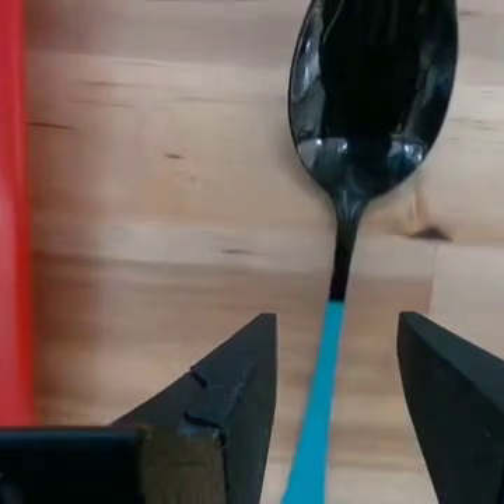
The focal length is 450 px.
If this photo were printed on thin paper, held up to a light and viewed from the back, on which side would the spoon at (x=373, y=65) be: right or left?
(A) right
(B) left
B
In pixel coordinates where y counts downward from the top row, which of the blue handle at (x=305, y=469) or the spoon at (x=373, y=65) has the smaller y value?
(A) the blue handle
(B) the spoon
B
